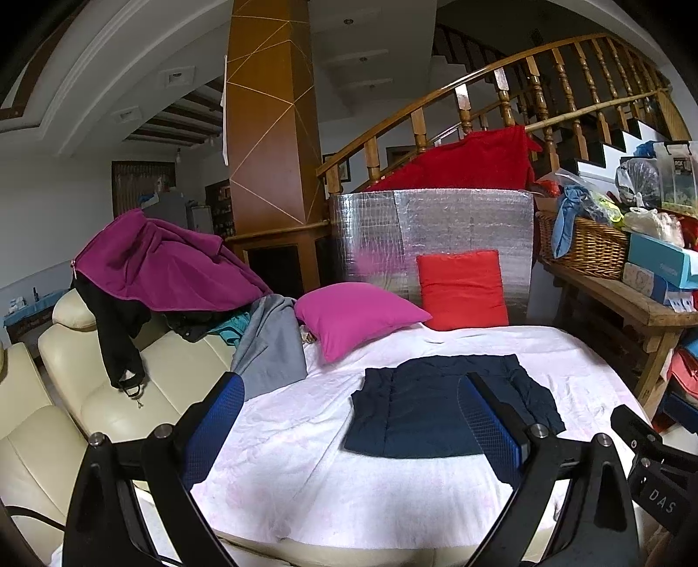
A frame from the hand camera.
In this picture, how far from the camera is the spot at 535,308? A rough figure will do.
117 cm or so.

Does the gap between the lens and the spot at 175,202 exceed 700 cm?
no

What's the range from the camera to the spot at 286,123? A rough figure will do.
Estimated at 96 cm.

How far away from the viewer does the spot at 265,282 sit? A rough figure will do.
It's about 123 cm away.

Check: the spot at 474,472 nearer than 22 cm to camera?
no

